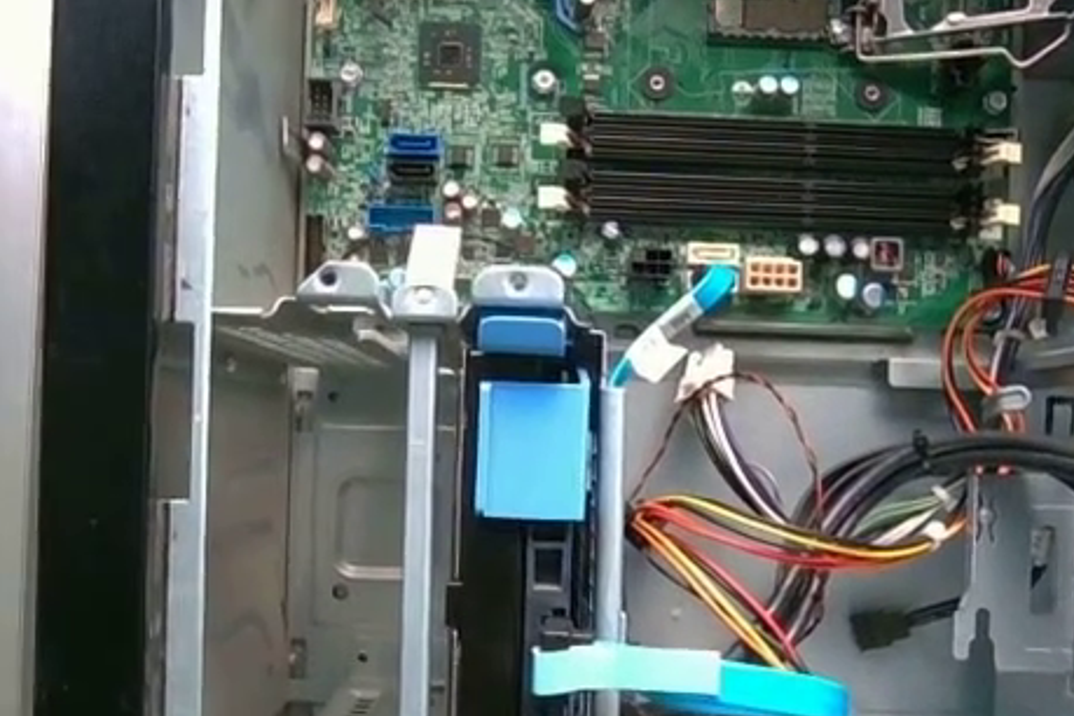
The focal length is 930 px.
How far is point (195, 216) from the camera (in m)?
0.16
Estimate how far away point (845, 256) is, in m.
0.31
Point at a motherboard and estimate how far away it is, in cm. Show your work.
Pixel: (590, 66)
Endpoints: (307, 98), (1009, 98)
Apparent size = 1009 − 307 = 702 px
Real size ≈ 23.9 cm
Distance = focal length × real size / apparent size = 930 × 23.9 / 702 = 31.7 cm
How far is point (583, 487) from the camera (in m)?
0.18
